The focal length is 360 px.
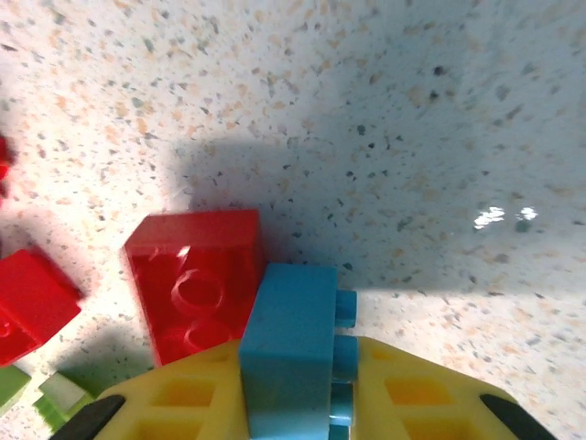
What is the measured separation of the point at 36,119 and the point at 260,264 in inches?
3.31

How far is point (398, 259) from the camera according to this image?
0.336 ft

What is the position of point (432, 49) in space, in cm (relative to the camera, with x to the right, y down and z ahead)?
(3.0, -3.8, 7.7)

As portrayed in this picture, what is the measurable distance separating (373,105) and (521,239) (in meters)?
0.051

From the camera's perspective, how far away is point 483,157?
0.085m

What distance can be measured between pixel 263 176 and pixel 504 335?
85mm

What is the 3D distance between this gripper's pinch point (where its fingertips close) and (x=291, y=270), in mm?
22

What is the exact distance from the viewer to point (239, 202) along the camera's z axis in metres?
0.106

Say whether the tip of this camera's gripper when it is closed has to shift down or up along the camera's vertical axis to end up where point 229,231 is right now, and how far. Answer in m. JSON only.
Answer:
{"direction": "up", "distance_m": 0.033}

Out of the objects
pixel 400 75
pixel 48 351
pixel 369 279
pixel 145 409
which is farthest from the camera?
pixel 48 351

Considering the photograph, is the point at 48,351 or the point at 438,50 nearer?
the point at 438,50

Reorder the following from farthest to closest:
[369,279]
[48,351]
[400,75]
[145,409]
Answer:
[48,351]
[369,279]
[400,75]
[145,409]

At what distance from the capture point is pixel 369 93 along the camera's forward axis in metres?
0.084

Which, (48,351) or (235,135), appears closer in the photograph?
(235,135)

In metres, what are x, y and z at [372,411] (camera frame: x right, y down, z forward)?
(0.014, 0.033, 0.062)

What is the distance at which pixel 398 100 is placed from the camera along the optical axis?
84 mm

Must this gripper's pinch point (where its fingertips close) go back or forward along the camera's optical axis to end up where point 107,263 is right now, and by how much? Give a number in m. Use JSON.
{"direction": "forward", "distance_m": 0.038}

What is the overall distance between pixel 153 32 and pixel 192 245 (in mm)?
55

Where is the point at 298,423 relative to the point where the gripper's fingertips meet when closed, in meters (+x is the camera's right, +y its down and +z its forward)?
(0.000, 0.008, -0.017)

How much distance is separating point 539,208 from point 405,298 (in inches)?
1.68

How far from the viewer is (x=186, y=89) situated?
0.095 m

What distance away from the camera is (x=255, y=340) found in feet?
0.237

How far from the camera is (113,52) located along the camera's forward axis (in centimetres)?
9.5

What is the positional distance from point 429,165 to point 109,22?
90 millimetres

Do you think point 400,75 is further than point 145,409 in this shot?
Yes

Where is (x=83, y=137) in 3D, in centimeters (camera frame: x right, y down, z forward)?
(-6.5, -2.6, 10.9)

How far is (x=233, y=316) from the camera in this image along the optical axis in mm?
92
